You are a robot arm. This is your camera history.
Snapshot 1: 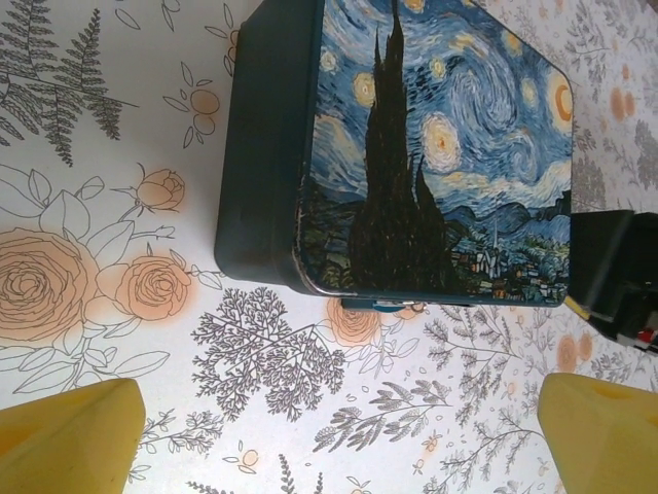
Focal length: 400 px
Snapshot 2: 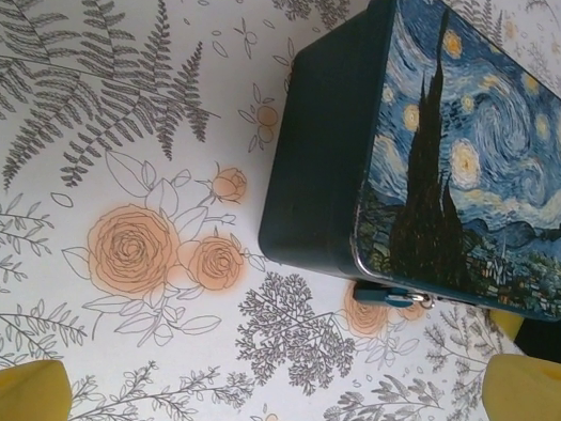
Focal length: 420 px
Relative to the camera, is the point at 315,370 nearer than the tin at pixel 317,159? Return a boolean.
false
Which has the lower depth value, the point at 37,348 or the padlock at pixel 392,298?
the point at 37,348
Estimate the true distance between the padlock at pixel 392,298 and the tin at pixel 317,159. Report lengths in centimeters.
9.3 centimeters
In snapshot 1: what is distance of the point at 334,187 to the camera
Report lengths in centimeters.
12.3 centimeters
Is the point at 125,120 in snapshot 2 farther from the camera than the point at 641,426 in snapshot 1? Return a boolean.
true
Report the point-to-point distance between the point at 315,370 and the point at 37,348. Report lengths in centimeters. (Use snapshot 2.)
14.3 centimeters
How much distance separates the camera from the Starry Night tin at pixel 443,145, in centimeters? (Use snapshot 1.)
15.4 centimeters
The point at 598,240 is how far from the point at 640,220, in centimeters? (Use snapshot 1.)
2.3 centimeters
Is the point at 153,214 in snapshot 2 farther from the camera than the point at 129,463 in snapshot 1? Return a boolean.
true
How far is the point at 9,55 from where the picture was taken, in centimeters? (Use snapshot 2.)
16.1 centimeters
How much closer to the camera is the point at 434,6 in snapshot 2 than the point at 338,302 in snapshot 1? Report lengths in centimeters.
3.0 centimeters
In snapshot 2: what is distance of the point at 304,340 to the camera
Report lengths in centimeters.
23.1 centimeters
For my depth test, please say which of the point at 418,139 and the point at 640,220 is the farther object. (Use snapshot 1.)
the point at 640,220
